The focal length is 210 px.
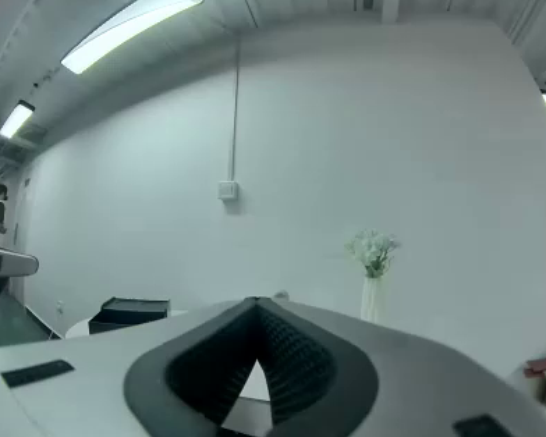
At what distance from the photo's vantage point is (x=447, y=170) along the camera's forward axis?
2.586 ft

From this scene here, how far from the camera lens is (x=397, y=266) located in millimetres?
801

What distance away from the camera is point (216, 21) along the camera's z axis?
3.900 ft

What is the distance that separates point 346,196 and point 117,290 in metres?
1.515

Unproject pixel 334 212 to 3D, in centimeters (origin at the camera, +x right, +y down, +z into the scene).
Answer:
(27.1, -2.5, 90.6)

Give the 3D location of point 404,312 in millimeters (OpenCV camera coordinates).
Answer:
(536, 388, 763)

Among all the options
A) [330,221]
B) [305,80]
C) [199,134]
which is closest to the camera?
[330,221]

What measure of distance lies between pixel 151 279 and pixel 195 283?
0.333 m

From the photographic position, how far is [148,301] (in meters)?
0.790

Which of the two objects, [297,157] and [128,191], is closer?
[297,157]

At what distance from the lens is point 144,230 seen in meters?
1.196

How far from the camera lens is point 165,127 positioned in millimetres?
1301

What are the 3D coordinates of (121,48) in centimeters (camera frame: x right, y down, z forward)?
(-136.5, -154.4, 128.6)

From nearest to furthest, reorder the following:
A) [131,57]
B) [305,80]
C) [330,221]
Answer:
[330,221] → [305,80] → [131,57]

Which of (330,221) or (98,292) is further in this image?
(98,292)

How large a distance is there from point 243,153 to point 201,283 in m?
0.713

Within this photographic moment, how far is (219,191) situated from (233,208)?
0.361ft

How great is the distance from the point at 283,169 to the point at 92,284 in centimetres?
165.6

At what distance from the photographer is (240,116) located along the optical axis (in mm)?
1127

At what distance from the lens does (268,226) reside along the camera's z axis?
0.979 meters

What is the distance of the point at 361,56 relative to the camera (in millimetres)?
978

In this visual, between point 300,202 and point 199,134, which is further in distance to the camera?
point 199,134

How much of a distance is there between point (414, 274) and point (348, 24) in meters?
1.525
